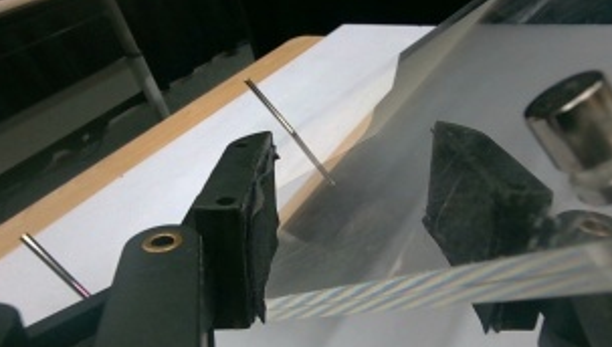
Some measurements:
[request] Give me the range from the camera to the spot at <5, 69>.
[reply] 164.9 cm
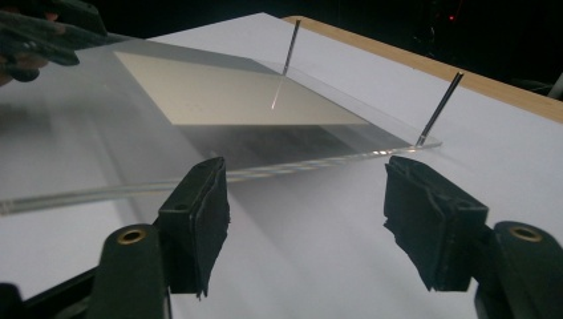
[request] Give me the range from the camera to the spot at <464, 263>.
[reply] 6.8 cm
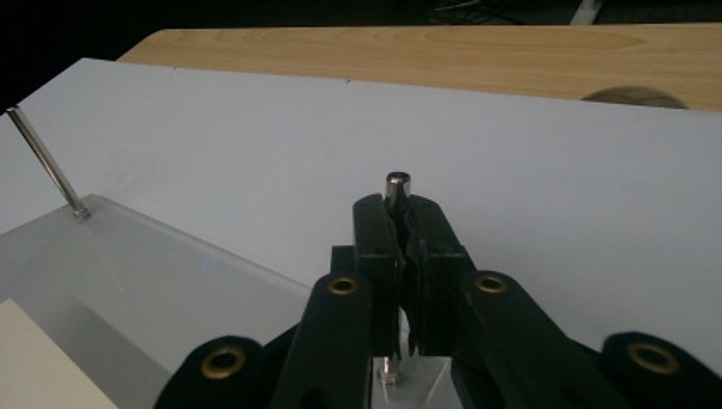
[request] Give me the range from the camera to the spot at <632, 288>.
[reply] 12.0 cm
